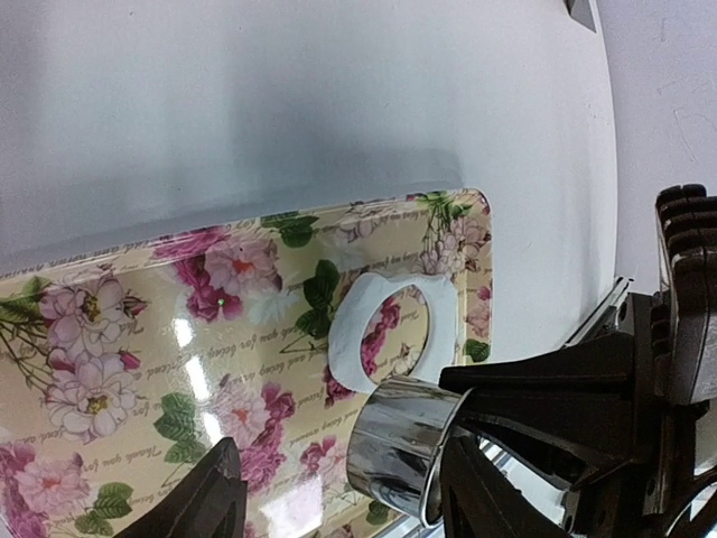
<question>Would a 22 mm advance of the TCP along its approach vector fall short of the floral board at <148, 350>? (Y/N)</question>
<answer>Y.</answer>
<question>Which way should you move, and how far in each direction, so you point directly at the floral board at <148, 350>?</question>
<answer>Left: 77 mm / up: 2 mm.</answer>
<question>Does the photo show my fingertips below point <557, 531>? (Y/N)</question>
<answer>N.</answer>
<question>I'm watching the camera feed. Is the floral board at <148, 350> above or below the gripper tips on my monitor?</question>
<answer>Above.</answer>
